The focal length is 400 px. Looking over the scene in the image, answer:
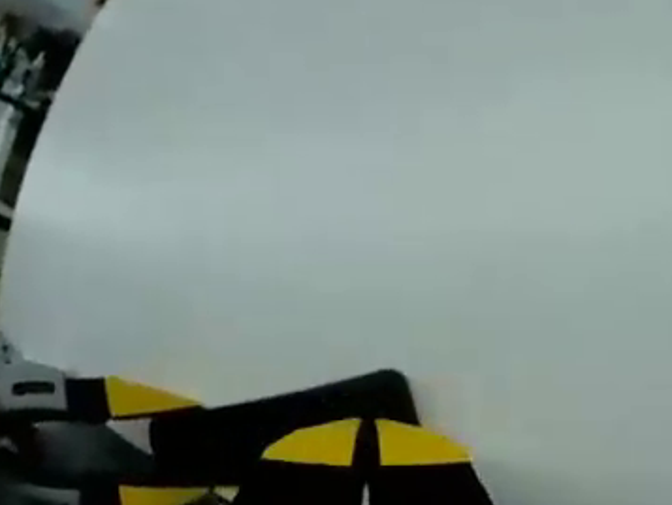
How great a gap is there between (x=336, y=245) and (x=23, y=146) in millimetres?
2499

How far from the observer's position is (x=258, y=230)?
201 mm

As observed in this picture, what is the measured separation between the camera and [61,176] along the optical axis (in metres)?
0.44

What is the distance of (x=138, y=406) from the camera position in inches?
6.04

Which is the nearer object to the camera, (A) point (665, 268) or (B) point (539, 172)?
(A) point (665, 268)

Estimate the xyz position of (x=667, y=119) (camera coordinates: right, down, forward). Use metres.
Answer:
(0.125, -0.048, 0.106)

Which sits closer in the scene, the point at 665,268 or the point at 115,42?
the point at 665,268

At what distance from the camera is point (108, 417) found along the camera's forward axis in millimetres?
143

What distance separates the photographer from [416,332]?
0.476 feet

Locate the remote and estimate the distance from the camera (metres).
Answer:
(251,424), 0.154 metres

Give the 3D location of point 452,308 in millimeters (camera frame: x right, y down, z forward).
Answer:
(42, 21, 140)

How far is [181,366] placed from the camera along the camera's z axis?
0.690 feet

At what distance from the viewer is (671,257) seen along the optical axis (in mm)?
99

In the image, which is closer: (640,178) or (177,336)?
(640,178)

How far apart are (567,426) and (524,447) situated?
0.02 meters

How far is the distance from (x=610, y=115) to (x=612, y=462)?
126 mm

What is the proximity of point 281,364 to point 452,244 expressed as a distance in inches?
3.62

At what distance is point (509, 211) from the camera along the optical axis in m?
0.14
